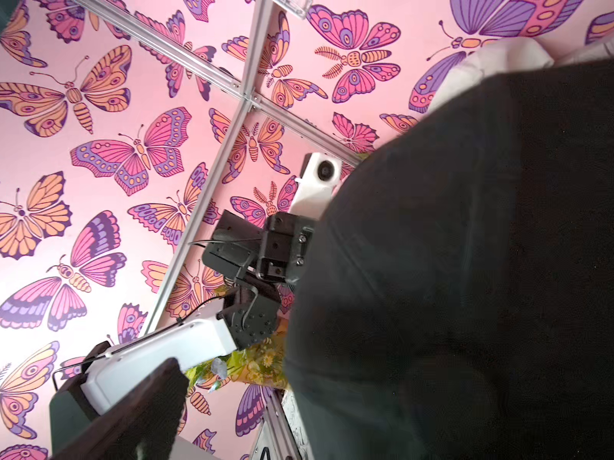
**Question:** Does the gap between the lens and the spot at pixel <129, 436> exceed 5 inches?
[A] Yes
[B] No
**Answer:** [B]

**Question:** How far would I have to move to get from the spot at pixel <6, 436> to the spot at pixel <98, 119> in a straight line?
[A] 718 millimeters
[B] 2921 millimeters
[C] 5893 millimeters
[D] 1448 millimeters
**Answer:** [A]

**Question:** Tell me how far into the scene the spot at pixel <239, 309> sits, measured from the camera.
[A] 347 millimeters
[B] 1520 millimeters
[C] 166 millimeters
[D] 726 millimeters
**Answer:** [A]

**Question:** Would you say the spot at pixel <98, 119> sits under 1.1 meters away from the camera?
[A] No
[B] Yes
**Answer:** [B]

